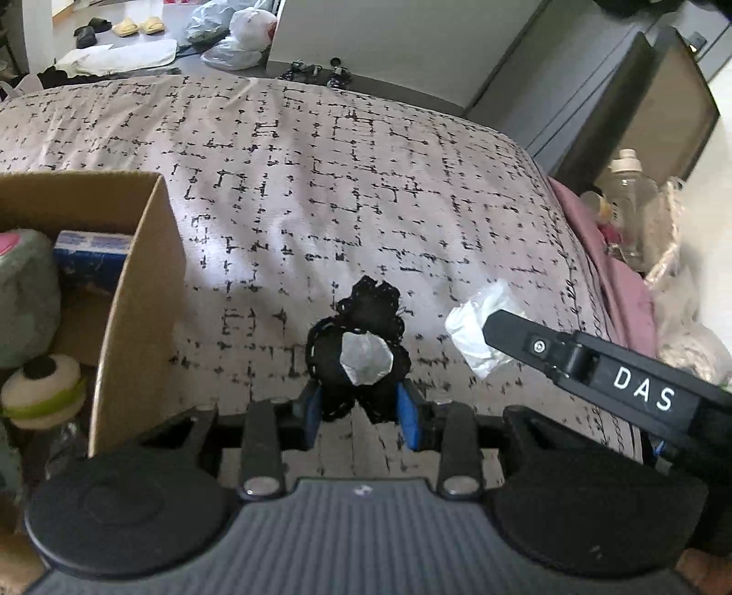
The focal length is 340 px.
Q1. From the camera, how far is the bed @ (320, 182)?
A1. 300mm

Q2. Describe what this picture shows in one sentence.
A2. A black gripper reaches over a pale patterned cloth toward a black item with a whitish piece on it, with an open cardboard box of assorted things on the left and a crumpled white item on the right.

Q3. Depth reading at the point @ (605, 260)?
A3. 408mm

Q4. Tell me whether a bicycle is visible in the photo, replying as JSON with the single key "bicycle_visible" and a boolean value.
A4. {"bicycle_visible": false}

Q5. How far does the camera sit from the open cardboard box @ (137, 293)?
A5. 123mm

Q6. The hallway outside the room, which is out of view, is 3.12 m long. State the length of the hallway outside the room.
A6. The hallway is 3.12 m long.

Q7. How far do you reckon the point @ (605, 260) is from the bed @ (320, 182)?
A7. 420mm

